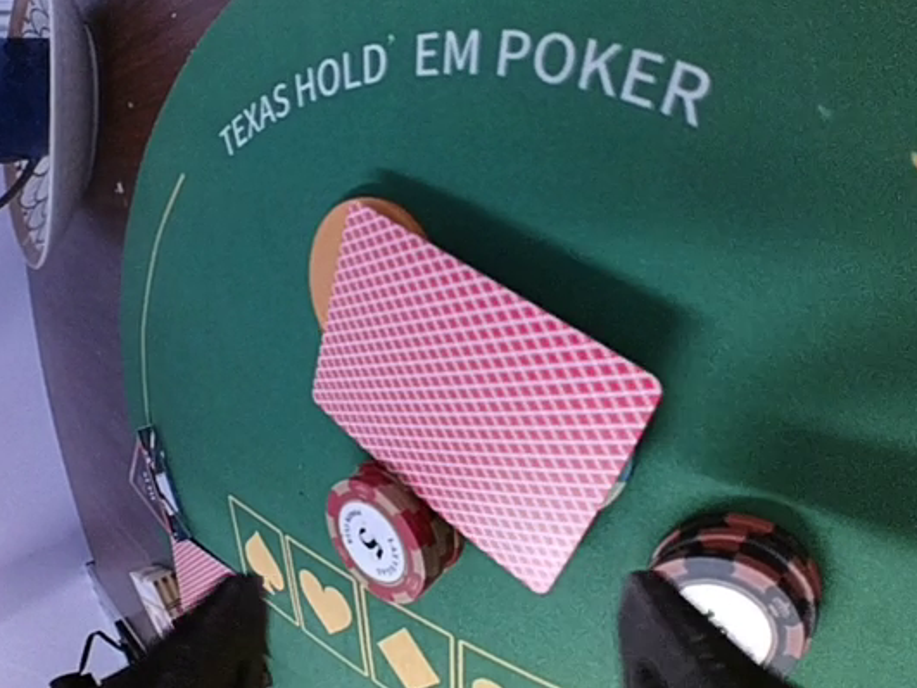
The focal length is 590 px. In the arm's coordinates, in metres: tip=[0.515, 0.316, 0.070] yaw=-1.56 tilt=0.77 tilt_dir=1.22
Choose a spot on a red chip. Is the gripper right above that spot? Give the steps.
Red chip: pixel (382, 535)
Where the gripper would land: (550, 530)
Error right in the picture ≈ -0.048 m
Error up in the picture ≈ -0.018 m
Picture right, in the arm's axes = (cos(yaw), sin(yaw)) = (cos(-1.56), sin(-1.56)) = (0.011, -1.000)
Picture up, in the arm's axes = (-sin(yaw), cos(yaw)) = (1.000, 0.011)
Move = error right * picture right + error up * picture up = -0.048 * (0.011, -1.000) + (-0.018) * (1.000, 0.011) = (-0.019, 0.048) m
Target = tip + move = (0.515, 0.316) + (-0.019, 0.048) = (0.496, 0.364) m
Distance to move = sqrt((-0.019)^2 + 0.048^2) = 0.052 m
Lined up (within 0.02 m)? 0.052 >= 0.02, so no
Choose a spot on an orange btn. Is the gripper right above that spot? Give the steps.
Orange btn: pixel (342, 241)
Where the gripper would land: (550, 530)
Error right in the picture ≈ -0.064 m
Error up in the picture ≈ 0.059 m
Picture right, in the arm's axes = (cos(yaw), sin(yaw)) = (cos(-1.56), sin(-1.56)) = (0.011, -1.000)
Picture up, in the arm's axes = (-sin(yaw), cos(yaw)) = (1.000, 0.011)
Move = error right * picture right + error up * picture up = -0.064 * (0.011, -1.000) + 0.059 * (1.000, 0.011) = (0.058, 0.065) m
Target = tip + move = (0.515, 0.316) + (0.058, 0.065) = (0.573, 0.381) m
Distance to move = sqrt(0.058^2 + 0.065^2) = 0.087 m
Lined up (within 0.02 m)? 0.087 >= 0.02, so no
